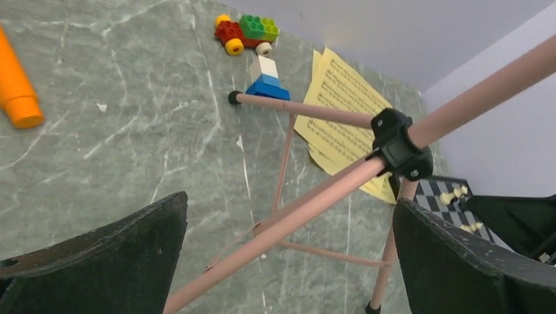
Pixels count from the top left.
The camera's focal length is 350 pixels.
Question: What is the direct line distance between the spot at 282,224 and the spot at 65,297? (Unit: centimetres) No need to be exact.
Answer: Estimated: 19 cm.

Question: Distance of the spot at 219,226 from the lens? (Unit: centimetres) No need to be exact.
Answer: Depth: 43 cm.

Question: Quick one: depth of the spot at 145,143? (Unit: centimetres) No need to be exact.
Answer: Roughly 43 cm.

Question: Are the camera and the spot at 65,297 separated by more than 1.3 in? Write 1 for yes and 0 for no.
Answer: 1

